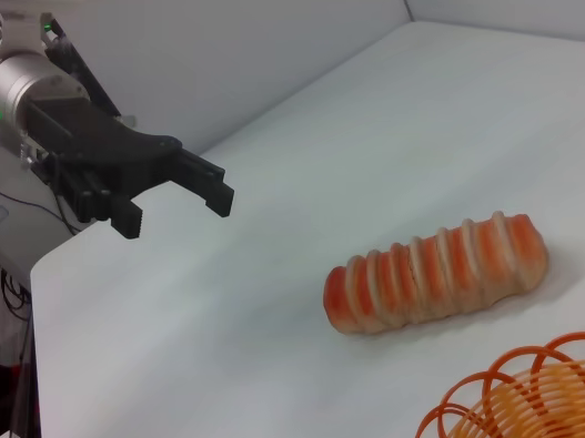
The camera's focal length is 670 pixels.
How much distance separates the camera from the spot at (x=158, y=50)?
I'd say 0.851m.

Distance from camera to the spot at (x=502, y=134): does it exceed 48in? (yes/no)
no

